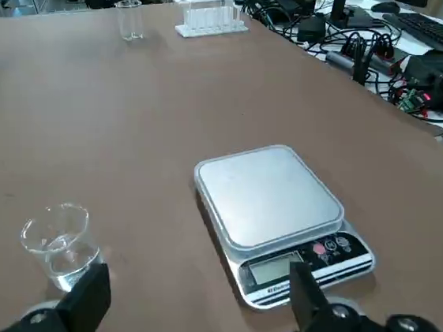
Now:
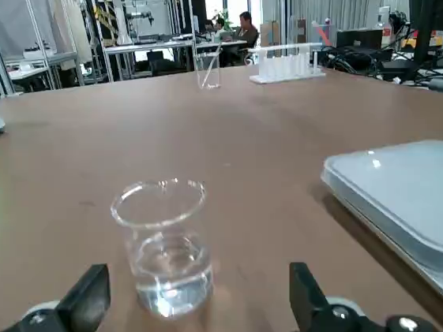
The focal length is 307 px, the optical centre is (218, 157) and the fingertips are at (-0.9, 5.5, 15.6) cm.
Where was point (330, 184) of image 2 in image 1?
[197, 186]
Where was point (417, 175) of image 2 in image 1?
[252, 183]
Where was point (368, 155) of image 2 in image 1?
[228, 162]
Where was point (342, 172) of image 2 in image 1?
[203, 178]
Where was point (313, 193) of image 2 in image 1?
[190, 186]
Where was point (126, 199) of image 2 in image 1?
[30, 226]
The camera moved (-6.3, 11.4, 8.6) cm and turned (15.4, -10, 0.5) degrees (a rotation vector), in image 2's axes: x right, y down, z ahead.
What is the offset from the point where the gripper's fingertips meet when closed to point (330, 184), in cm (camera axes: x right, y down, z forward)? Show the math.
Match in image 1: (197, 186)
Lens distortion: small
Corrected for the turn = (197, 186) rotated by (-15.4, 10, -0.5) degrees = (252, 274)
Disparity in y = 274 - 184 = 90 px
Pixels from centre = 274 - 157 = 117 px
Depth = (focal length * move down - pixels from centre * move ahead) / disparity = (307 * 11.4 - 117 * 8.6) / 90 = (3499.8 - 1006.2) / 90 = 2493.6 / 90 = 27.7 cm
Right of the camera = (x - centre x) * depth / focal length = (330 - 218) * 27.7 / 307 = 10.1 cm
Down from the camera = (y - centre y) * depth / focal length = (184 - 157) * 27.7 / 307 = 2.4 cm
From the fingertips = (right, down, depth) - fingertips = (10.1, 2.4, 27.7) - (-0.9, 5.5, 15.6) = (11.0, -3.1, 12.1) cm
Between the fingers? no
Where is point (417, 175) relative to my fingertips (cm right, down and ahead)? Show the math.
Match in image 1: (252, 183)
Lens distortion: small
Corrected for the turn = (252, 183) rotated by (-15.4, 10, -0.5) degrees = (313, 273)
Disparity in x = 313 - 417 = -104 px
Pixels from centre = 313 - 218 = 95 px
Depth = (focal length * move right - pixels from centre * move ahead) / disparity = (307 * (-6.3) - 95 * 8.6) / (-104) = (-1934.1 - 817) / (-104) = -2751.1 / (-104) = 26.5 cm
Right of the camera: about 17.4 cm
Down from the camera: about 1.6 cm
From the fingertips = (right, down, depth) - fingertips = (17.4, 1.6, 26.5) - (-0.9, 5.5, 15.6) = (18.3, -3.9, 10.9) cm
Between the fingers? no
